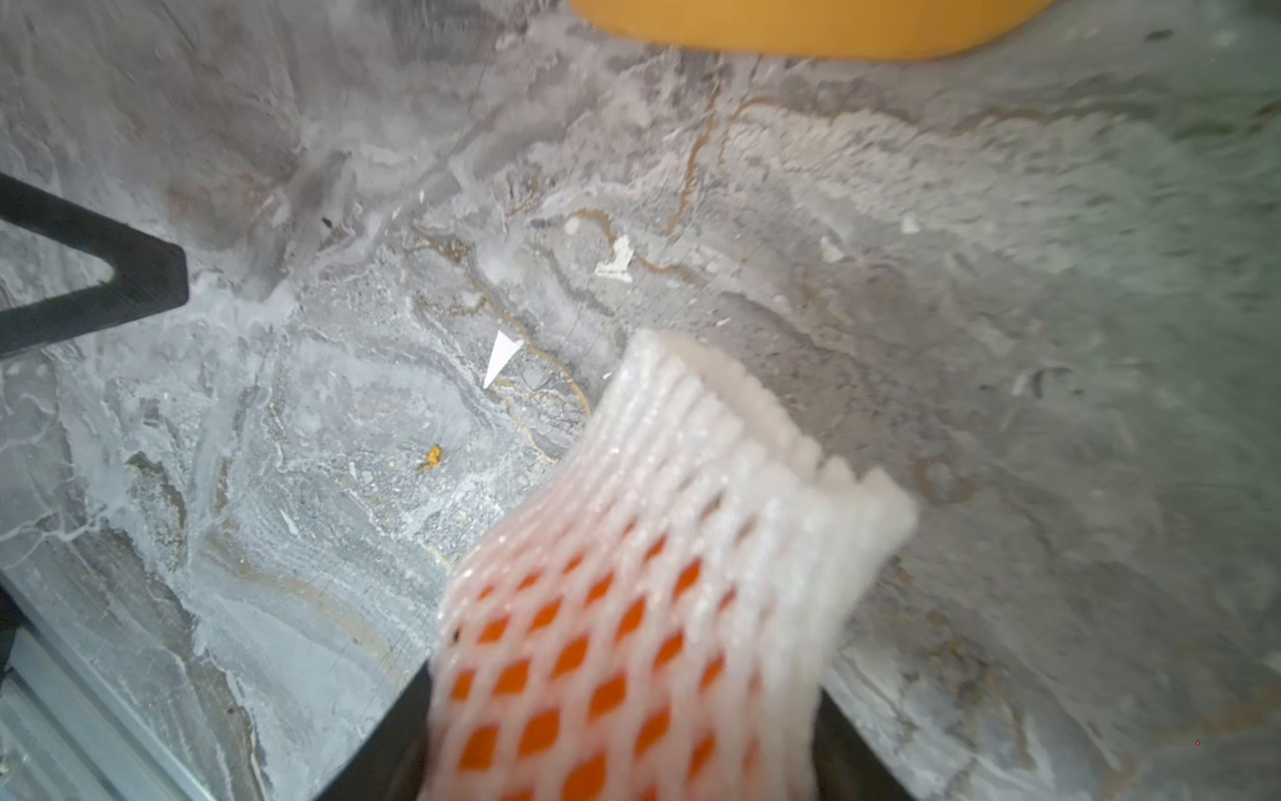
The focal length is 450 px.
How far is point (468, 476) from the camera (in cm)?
15.4
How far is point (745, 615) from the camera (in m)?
0.06
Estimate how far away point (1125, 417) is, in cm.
10.4
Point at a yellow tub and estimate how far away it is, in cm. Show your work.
Pixel: (838, 29)
Opposite edges: (605, 29), (1010, 29)
Apparent span = 1010 − 605 = 405 px
Actual span ≈ 10.5 cm
Distance from the camera = focal length × actual span ÷ apparent span = 450 × 10.5 ÷ 405 = 11.7 cm
